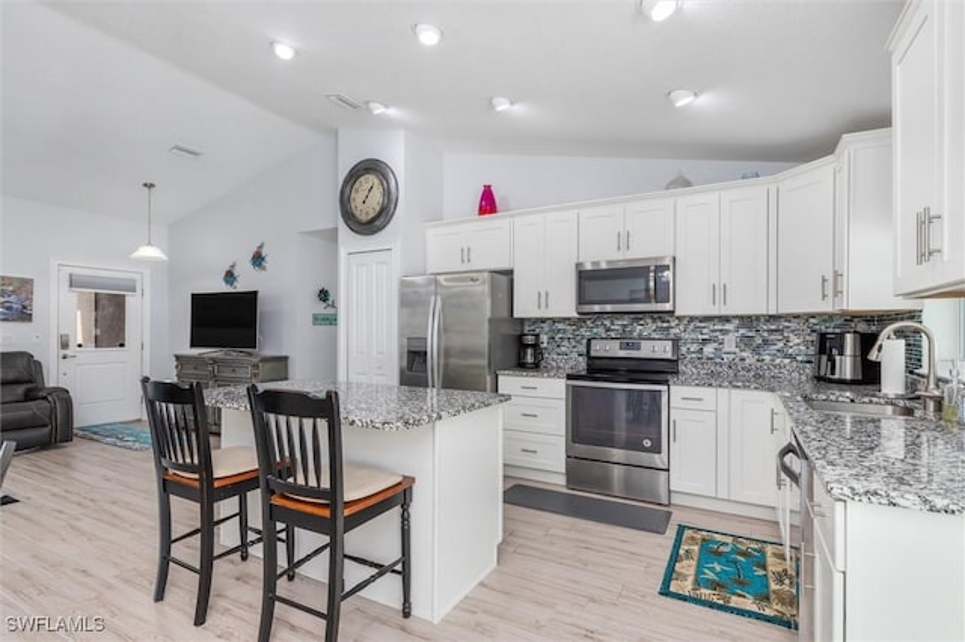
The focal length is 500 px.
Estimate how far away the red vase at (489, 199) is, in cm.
451.6
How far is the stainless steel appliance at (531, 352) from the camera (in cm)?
432.8
